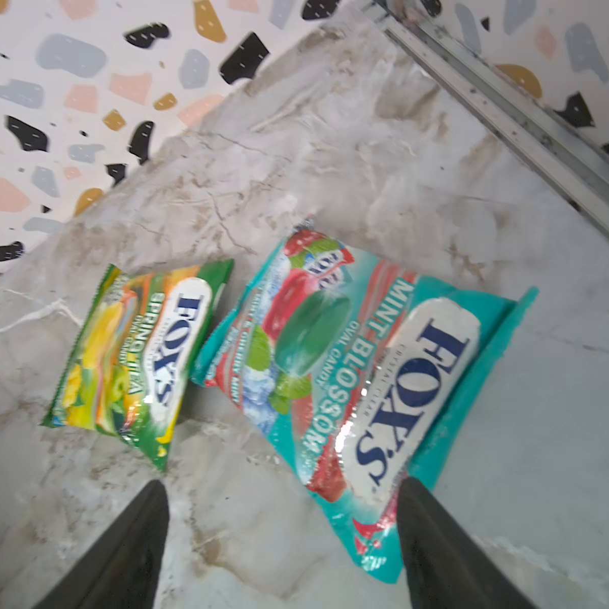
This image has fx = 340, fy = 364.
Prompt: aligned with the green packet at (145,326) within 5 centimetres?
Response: nope

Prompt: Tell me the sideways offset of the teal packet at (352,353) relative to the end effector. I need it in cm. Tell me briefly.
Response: Just about 3 centimetres right.

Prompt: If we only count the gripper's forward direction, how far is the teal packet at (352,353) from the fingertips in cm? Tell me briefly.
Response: The teal packet at (352,353) is 8 centimetres ahead.

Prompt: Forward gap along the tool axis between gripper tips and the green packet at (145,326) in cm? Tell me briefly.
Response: 15 centimetres along the approach axis.

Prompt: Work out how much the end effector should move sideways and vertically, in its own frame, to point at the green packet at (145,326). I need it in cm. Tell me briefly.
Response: Shift 10 centimetres left and 4 centimetres down.

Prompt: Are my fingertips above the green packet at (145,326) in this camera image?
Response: Nope.

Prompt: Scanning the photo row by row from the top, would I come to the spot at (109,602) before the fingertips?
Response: Nope.

